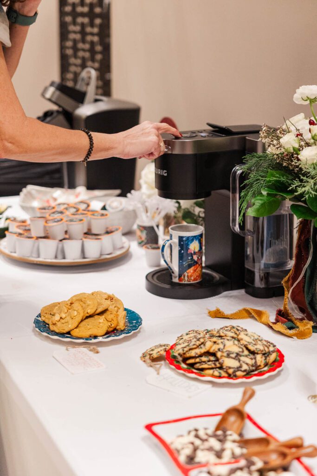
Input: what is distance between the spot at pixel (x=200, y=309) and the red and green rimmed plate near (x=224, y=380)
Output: Roughly 36.2 cm.
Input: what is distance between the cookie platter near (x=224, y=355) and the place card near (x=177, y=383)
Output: Roughly 8.9 cm.
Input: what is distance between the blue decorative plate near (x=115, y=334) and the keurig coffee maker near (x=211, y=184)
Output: Roughly 42.0 cm.
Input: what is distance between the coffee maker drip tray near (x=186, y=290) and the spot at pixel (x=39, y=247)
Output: Roughly 42.1 cm.
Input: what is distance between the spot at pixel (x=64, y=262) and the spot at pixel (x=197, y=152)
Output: Roughly 42.6 cm.
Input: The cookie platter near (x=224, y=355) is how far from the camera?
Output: 148.1 cm, roughly.
